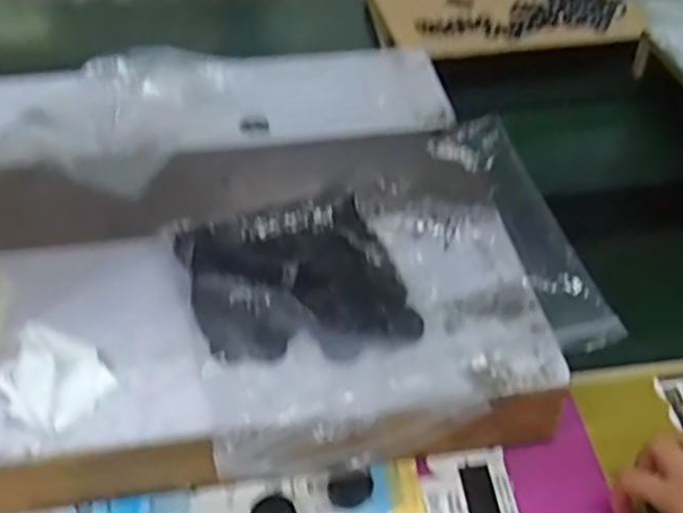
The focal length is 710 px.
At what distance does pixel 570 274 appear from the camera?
20.91 inches

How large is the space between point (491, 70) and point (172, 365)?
58.6 cm

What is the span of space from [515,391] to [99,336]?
0.302 metres

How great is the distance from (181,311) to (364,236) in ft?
0.491

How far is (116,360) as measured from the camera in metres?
0.511

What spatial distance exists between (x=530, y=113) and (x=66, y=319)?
590 mm

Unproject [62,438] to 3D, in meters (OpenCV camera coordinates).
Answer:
(-0.175, 0.115, 0.455)

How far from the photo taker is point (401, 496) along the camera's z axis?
48.3 cm

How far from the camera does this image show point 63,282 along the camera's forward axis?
58.0 centimetres

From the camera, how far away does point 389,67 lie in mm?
817

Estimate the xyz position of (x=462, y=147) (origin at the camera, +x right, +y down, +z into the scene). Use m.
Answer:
(0.108, -0.096, 0.634)

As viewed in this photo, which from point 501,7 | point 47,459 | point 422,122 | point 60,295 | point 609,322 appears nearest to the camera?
point 47,459

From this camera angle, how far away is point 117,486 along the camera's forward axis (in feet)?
1.577

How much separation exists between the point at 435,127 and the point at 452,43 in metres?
0.269

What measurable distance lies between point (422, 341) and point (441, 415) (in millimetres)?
74

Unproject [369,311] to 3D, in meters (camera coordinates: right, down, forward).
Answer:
(0.021, 0.040, 0.503)

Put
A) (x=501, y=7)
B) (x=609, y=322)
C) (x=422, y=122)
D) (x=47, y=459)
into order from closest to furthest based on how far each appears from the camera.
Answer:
(x=47, y=459) → (x=609, y=322) → (x=422, y=122) → (x=501, y=7)

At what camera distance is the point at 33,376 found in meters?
0.476

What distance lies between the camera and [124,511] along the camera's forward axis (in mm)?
490

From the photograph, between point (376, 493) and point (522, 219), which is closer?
point (376, 493)

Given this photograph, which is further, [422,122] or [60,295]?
[422,122]

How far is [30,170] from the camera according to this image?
62.8cm
